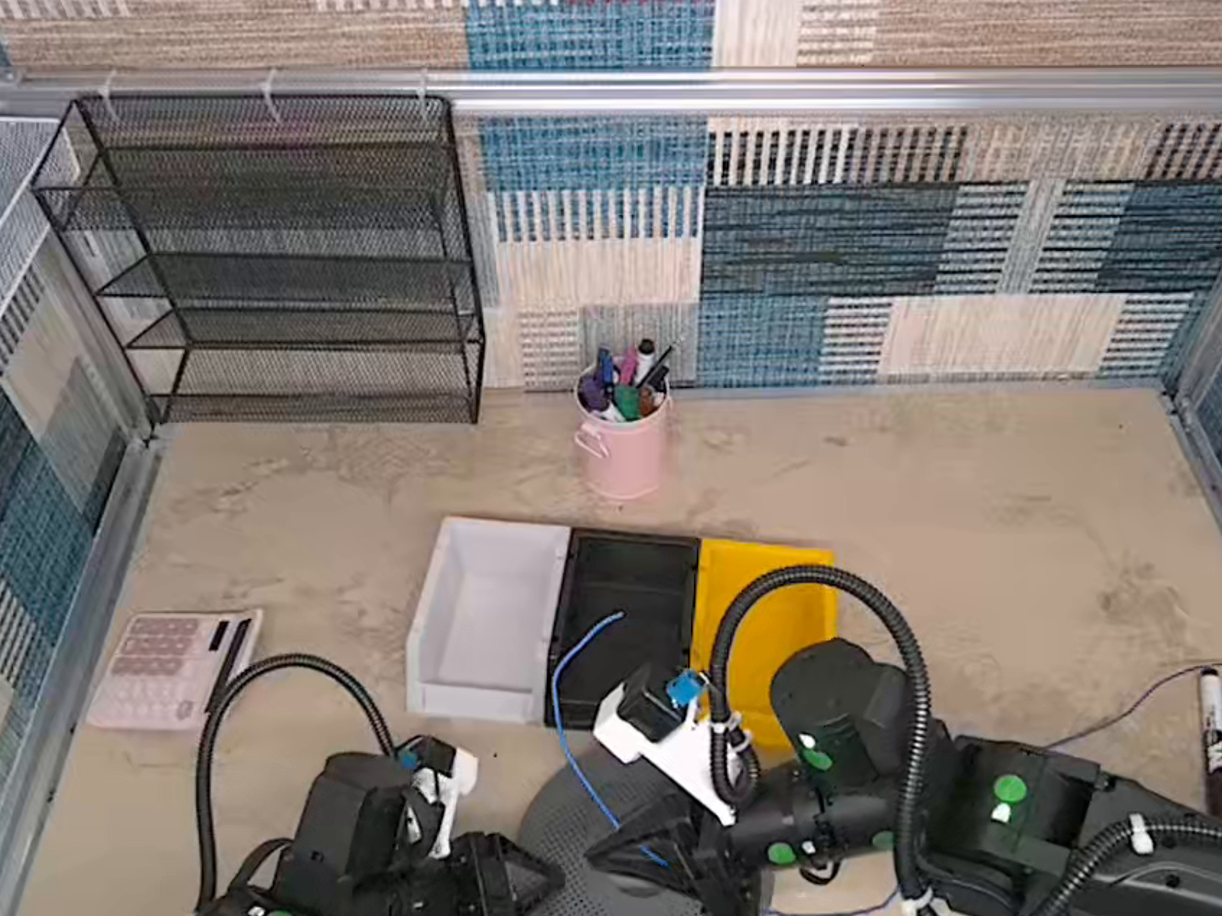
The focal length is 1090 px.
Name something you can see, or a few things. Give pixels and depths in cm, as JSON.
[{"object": "black mesh shelf rack", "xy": [263, 258], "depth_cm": 112.8}, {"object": "pink pen cup", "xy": [629, 460], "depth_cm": 110.4}]
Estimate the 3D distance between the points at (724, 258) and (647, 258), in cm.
8.2
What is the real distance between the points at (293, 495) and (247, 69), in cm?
41.9
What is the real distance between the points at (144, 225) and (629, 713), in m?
0.777
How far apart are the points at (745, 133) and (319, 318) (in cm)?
49.2
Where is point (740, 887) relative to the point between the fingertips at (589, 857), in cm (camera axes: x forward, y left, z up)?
-6.5, -8.5, 0.5
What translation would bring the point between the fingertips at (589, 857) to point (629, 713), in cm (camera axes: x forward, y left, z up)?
-7.3, -2.4, 10.2
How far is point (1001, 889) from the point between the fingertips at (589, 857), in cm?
24.8
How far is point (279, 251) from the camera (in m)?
1.123
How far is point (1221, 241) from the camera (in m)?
1.147
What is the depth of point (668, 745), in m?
0.593
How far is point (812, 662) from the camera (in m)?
0.567
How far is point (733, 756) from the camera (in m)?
0.603
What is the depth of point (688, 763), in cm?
59.5
